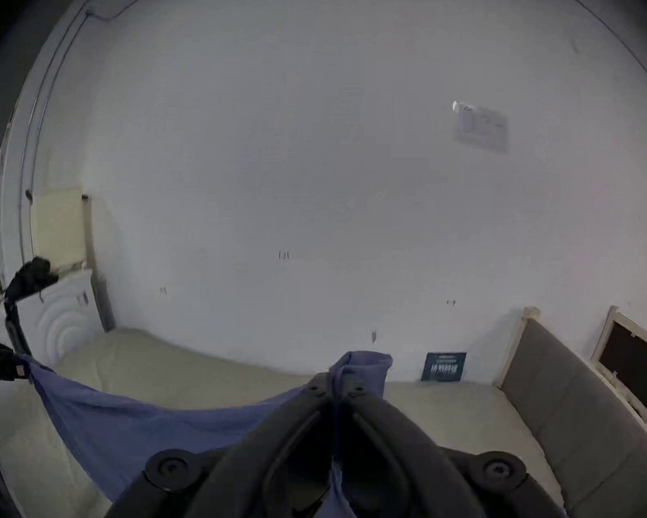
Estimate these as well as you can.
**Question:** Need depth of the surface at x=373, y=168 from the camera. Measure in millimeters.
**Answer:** around 695 mm

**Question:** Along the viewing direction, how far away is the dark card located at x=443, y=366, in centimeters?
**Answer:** around 78.1 cm

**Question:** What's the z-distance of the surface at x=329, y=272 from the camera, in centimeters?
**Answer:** around 78.6 cm

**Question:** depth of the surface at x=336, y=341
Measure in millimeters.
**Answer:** around 831 mm

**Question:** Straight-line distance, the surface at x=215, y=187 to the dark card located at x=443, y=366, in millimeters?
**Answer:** around 1133 mm

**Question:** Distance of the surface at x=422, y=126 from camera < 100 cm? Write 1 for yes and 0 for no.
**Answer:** 1

